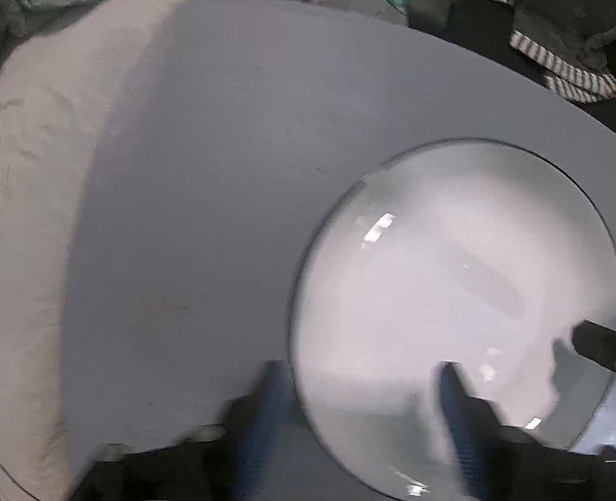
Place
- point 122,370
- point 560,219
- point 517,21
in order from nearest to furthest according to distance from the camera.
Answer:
point 560,219 < point 122,370 < point 517,21

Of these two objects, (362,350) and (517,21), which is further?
(517,21)

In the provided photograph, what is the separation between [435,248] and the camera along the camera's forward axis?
0.13 metres

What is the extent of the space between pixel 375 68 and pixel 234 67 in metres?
0.09

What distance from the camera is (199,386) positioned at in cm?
17.5

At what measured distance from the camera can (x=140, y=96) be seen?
18.7 centimetres

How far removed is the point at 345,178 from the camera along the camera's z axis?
0.615ft

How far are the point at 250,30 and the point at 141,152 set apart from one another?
4.12 inches

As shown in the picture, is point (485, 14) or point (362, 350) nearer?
point (362, 350)

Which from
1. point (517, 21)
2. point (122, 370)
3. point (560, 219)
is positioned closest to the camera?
point (560, 219)

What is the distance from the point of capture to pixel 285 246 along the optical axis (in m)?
0.18

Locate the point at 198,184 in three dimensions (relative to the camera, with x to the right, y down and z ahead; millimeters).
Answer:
(-62, -37, 184)

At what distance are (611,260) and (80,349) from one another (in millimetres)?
304

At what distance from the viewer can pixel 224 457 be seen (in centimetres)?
6.9

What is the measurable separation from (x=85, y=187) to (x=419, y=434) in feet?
0.76

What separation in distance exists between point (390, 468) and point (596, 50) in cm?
71.9

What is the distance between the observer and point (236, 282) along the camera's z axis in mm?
181

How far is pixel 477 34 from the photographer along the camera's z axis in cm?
42.1

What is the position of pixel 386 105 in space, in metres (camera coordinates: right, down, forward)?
(0.045, -0.089, 0.192)

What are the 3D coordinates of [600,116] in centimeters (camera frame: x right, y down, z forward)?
(51.1, -26.3, 41.8)

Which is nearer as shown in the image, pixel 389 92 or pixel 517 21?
pixel 389 92

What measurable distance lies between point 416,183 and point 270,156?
0.09 metres

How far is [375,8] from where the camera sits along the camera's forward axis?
2.946ft
